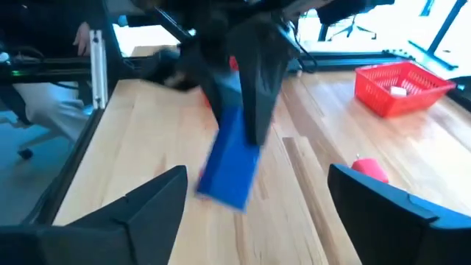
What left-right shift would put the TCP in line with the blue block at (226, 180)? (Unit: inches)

The lateral move that lines the hand up with the blue block at (226, 180) is 0.8 in to the left.

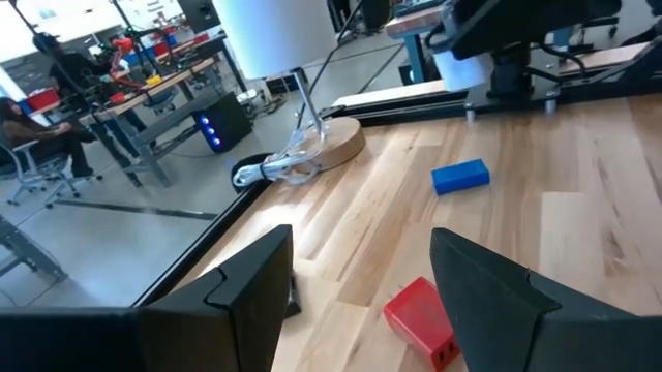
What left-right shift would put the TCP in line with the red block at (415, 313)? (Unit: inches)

The lateral move that lines the hand up with the red block at (415, 313) is 2.1 in to the right.

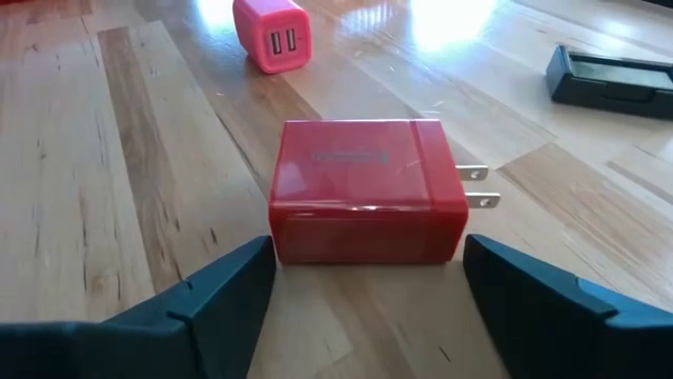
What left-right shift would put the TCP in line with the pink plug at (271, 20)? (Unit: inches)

The lateral move that lines the hand up with the pink plug at (271, 20) is 1.9 in to the left.

